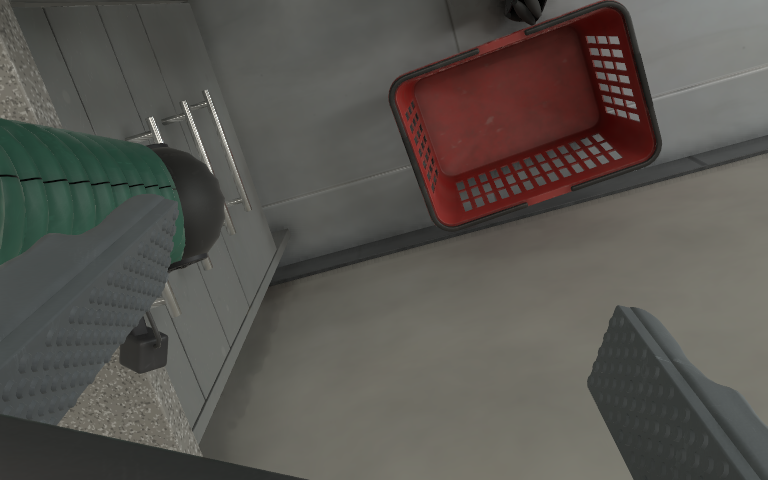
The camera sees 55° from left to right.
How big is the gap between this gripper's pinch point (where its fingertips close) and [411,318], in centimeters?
101.1

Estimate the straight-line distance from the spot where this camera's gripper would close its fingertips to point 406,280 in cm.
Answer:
117.0

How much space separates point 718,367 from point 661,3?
879 millimetres

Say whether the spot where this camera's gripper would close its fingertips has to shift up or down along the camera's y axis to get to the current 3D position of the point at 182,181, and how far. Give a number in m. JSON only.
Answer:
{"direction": "up", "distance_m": 0.047}

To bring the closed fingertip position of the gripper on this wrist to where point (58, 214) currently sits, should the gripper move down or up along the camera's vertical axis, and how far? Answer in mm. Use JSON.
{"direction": "up", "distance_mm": 23}

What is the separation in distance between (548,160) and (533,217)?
11.8 centimetres

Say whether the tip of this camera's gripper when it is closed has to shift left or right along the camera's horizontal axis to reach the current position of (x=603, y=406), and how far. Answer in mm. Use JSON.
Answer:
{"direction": "right", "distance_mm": 52}

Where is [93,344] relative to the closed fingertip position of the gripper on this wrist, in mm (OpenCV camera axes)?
(-55, 5, -50)

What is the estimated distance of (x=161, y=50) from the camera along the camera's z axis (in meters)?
1.092

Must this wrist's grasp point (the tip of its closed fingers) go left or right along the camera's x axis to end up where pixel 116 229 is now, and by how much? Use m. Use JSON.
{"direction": "left", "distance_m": 0.056}

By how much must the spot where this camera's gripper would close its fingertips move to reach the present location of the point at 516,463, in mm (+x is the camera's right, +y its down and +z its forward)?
(138, 221, 585)

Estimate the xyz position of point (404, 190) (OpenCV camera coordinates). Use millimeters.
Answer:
(44, -106, 1566)

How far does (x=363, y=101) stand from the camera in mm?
1508

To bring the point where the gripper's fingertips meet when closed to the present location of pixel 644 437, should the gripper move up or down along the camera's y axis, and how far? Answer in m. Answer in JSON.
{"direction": "down", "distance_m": 0.027}

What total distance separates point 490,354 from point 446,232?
54.2 cm

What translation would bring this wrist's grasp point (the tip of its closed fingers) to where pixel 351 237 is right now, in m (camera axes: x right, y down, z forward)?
(-0.073, -0.020, 1.416)

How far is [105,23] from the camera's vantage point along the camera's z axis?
91.3cm

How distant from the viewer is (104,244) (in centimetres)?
14.1

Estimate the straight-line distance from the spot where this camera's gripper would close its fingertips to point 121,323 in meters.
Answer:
0.066

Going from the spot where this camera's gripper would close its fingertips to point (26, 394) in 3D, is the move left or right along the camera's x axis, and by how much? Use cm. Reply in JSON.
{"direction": "left", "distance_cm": 5.4}
